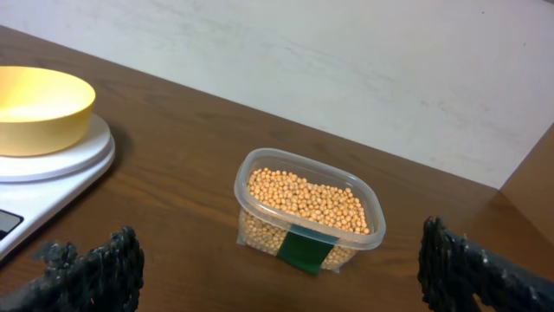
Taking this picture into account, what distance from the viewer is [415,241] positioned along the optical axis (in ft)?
1.272

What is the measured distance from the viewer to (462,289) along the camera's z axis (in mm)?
80

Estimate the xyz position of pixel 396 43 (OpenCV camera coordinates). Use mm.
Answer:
(234, -213, 537)

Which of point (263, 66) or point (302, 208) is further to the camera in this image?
point (263, 66)

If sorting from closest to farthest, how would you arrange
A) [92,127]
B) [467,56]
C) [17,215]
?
[17,215] < [92,127] < [467,56]

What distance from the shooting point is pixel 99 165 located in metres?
0.301

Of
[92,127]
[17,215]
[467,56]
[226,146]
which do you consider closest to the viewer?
[17,215]

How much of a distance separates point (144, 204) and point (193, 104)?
0.287 meters

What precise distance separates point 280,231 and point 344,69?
408 mm

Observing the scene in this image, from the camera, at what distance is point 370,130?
62.7 cm

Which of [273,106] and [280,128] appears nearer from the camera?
[280,128]

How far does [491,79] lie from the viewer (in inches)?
21.89

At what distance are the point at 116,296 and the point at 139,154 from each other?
32.6cm

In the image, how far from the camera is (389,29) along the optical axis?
0.527 meters

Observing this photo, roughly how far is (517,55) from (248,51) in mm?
520

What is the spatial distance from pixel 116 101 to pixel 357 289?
46.2 cm

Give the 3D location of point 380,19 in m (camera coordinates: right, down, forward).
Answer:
(0.197, -0.251, 0.519)

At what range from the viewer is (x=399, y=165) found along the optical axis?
594mm

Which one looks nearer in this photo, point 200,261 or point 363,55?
point 200,261

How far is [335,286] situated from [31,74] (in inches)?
15.76

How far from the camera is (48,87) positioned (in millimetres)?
314

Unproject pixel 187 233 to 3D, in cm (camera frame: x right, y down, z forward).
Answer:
(-9.1, 8.3, 29.3)

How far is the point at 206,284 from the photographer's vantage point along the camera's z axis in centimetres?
25.2
